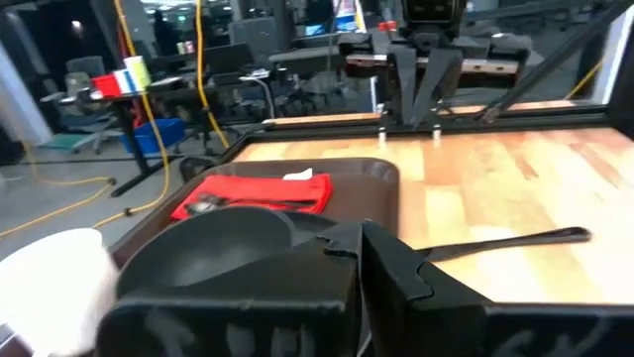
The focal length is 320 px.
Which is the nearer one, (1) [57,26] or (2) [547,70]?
(2) [547,70]

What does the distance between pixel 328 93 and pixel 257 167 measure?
3.47 metres

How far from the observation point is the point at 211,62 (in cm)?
214.8

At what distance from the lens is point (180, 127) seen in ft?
11.73

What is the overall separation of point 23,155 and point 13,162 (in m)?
0.21

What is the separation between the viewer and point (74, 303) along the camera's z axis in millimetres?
274

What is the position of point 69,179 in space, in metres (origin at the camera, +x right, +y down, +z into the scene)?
(-2.565, -0.020, 3.253)

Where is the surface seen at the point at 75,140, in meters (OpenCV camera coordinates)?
(-3.209, -0.546, 4.168)

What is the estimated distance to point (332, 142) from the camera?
2.291 feet

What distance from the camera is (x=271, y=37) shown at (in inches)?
115.04

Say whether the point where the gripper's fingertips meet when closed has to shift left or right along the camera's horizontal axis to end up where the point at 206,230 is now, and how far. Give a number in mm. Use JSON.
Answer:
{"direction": "left", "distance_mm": 131}

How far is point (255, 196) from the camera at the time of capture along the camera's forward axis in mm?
504

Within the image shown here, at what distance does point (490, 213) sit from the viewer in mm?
402

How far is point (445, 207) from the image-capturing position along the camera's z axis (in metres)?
0.43

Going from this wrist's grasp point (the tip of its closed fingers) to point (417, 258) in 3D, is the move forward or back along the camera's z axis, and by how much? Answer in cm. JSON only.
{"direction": "back", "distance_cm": 3.3}

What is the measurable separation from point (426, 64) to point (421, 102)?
47 mm

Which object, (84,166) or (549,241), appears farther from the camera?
(84,166)

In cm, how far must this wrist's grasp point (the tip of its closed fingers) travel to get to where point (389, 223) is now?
28.3

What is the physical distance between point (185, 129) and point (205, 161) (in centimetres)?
334.0

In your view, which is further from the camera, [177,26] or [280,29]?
[177,26]

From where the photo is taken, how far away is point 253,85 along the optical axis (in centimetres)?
204.6

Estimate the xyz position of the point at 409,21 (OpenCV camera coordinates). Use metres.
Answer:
(0.090, -0.161, 0.320)

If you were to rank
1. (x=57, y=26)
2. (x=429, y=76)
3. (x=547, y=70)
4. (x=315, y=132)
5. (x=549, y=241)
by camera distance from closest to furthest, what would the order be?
(x=429, y=76), (x=549, y=241), (x=547, y=70), (x=315, y=132), (x=57, y=26)

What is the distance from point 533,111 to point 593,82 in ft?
8.12

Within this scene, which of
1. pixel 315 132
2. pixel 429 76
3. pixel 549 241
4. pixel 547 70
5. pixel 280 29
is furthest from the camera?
pixel 280 29

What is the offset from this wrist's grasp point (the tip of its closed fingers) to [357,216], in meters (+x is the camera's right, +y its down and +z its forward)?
(0.040, 0.028, 0.323)

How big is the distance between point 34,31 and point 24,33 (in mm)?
136
